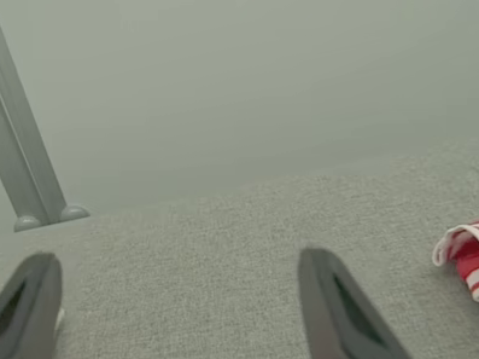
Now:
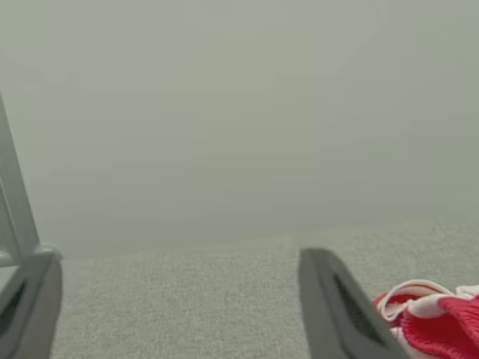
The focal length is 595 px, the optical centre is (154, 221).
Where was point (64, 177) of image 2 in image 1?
[84, 133]
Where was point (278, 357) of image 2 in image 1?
hidden
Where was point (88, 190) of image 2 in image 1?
[111, 144]
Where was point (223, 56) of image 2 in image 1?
out of view
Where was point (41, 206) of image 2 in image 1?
[64, 166]
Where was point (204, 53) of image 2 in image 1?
out of view
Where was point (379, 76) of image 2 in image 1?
out of view
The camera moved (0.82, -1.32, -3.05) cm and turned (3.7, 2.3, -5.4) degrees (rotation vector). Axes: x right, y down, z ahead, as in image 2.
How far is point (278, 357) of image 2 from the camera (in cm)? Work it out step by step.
Match in image 1: hidden, so can't triangulate
Depth by eye ≈ 33.4 cm
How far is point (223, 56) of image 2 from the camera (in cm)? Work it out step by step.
Match in image 1: out of view, so can't triangulate
Depth by eye ≈ 70.1 cm
